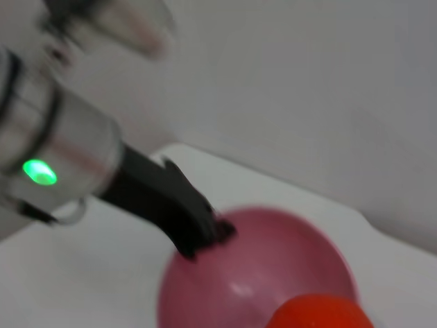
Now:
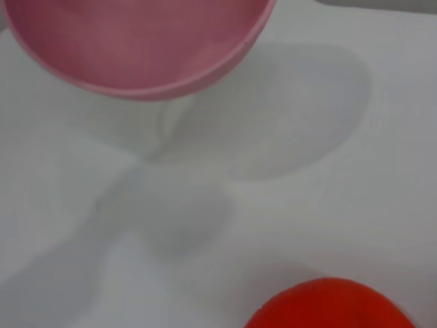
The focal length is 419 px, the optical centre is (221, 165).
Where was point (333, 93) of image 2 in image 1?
[377, 315]
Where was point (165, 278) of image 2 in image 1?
out of view
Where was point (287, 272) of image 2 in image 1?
out of view
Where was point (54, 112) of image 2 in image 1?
[143, 268]
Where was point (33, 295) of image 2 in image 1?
out of view
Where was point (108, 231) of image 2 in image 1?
out of view
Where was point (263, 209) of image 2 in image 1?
out of view
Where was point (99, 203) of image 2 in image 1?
out of view
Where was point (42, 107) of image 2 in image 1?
[134, 260]
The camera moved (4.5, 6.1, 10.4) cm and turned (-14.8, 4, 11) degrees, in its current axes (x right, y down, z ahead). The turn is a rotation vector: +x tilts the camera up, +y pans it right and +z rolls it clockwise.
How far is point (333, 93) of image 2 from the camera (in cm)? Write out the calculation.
Same point in image 1: (377, 315)
Lens distortion: small
Without the rotation = (377, 315) rotated by (14.8, -4, -11) degrees = (352, 172)
Shift in y = 172 − 93 = 79 px
Pixels from centre = 172 − 165 = 7 px
Depth = (focal length × move down − pixels from centre × move ahead) ÷ shift = (419 × 6.1 − 7 × 10.4) ÷ 79 = (2555.9 − 72.8) ÷ 79 = 2483.1 ÷ 79 = 31.4 cm
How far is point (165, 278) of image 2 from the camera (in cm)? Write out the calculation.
Same point in image 1: out of view, so can't triangulate
Depth ≈ 25.6 cm
